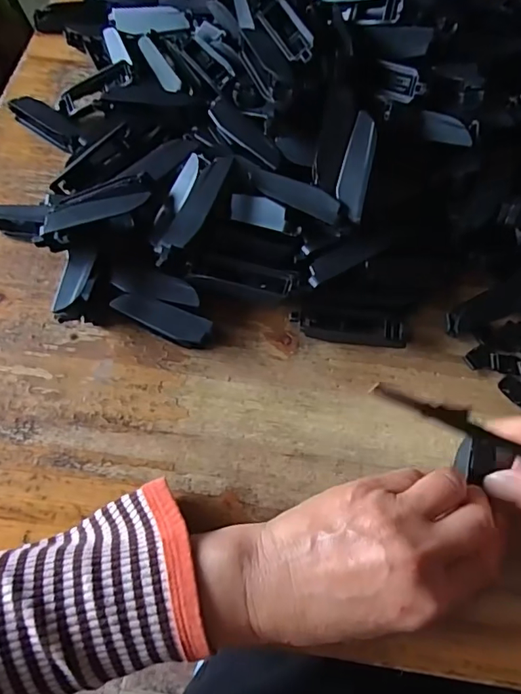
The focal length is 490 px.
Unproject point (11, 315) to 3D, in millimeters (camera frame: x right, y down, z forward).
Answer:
(-166, -21, 324)

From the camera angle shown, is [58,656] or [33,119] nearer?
[58,656]

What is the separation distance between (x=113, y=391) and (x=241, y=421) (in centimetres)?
8.2

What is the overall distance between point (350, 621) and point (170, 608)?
0.077 metres

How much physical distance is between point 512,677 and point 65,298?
0.318 meters

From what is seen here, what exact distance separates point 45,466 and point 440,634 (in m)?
0.234

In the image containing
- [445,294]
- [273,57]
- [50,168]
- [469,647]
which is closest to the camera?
[469,647]

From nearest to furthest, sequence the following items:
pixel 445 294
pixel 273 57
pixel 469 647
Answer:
pixel 469 647, pixel 273 57, pixel 445 294

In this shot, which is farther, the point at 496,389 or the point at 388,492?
the point at 496,389

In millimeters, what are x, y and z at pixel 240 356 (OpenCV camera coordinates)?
(-13, 6, 317)

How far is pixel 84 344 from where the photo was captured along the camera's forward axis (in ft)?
1.038

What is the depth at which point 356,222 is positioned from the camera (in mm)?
297

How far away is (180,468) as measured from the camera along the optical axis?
0.940 ft

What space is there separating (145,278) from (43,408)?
102 millimetres

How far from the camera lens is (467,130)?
298 mm

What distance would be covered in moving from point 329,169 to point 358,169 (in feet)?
0.058

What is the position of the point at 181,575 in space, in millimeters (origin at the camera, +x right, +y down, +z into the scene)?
(-35, 101, 216)

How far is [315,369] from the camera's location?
31.4 centimetres

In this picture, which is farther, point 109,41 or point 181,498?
point 109,41

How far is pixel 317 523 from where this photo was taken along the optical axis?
8.79 inches

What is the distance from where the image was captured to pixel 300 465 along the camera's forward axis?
0.947ft

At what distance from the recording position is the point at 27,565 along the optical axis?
0.733ft

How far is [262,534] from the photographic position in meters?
0.232
